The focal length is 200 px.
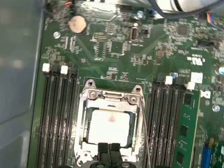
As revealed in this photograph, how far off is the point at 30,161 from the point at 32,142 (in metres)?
0.023

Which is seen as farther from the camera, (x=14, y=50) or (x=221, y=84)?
(x=221, y=84)

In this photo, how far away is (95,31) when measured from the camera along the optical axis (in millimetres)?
235

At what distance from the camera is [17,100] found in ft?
0.627

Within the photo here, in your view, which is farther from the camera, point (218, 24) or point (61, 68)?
point (218, 24)

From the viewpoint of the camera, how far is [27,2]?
183 mm

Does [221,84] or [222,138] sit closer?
[222,138]

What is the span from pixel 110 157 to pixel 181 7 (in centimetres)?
20.4

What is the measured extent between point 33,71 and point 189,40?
0.602 feet

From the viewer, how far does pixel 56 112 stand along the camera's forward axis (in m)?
0.236

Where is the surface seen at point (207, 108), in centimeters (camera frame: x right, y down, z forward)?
(11.0, 2.8, 24.5)

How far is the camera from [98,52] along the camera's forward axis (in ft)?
0.776

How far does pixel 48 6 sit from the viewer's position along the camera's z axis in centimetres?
22.5

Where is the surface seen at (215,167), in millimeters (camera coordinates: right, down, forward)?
(109, 88, 225)

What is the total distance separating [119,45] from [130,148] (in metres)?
0.118

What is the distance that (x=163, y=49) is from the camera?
9.42 inches

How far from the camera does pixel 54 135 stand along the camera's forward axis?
237 millimetres
